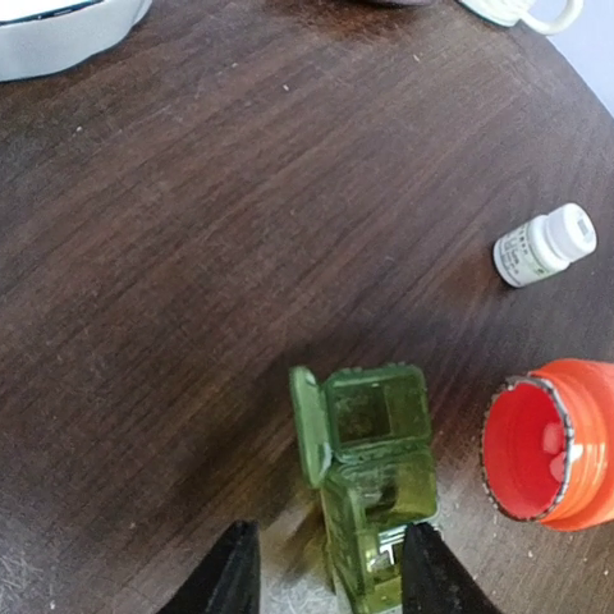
Operator: I'm teleoperating. How do I nudge the gripper in its own frame to get to the orange bottle at pixel (592, 441)?
a. right: 0.066 m, down: 0.021 m and forward: 0.009 m
b. left: 0.066 m, down: 0.021 m and forward: 0.009 m
c. left: 0.066 m, up: 0.021 m and forward: 0.009 m
d. right: 0.066 m, up: 0.021 m and forward: 0.009 m
Robot: d. right: 0.066 m, up: 0.021 m and forward: 0.009 m
Operator: Would you say the end effector should go up or down, in its camera view, to point directly at the small white bottle at pixel (541, 248)?
a. down
b. up
Robot: b. up
Operator: How much lateral travel brings the tool tip in line with the small white bottle at pixel (541, 248)?
a. left: 0.100 m
b. right: 0.100 m
Robot: b. right: 0.100 m
Operator: Along the gripper's pointing direction, would the small white bottle at pixel (541, 248) lie beyond a 0.2 m advance?
a. No
b. Yes
Robot: a. No
